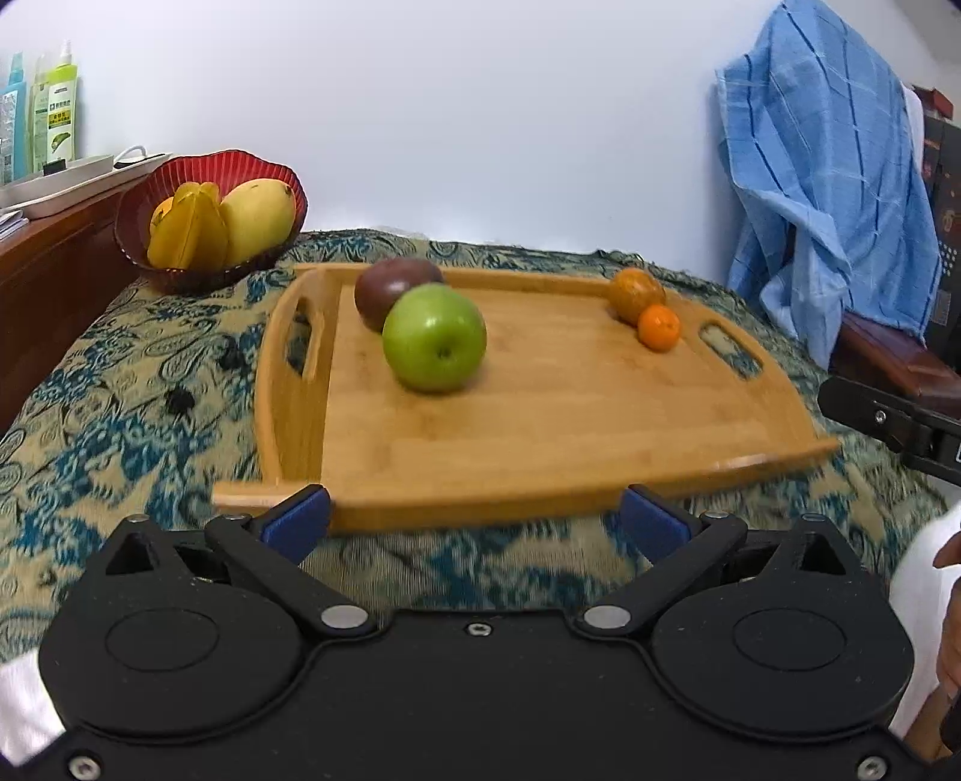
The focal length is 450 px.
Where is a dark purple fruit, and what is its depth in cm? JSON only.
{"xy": [385, 287], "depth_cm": 28.6}
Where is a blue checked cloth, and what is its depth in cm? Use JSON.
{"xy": [829, 199], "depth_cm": 50.4}
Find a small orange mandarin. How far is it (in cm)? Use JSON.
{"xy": [658, 326], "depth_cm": 33.2}
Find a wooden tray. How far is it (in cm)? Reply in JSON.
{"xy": [541, 421], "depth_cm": 25.0}
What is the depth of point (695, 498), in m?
0.222
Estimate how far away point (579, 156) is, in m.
0.625
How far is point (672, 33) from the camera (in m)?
0.513
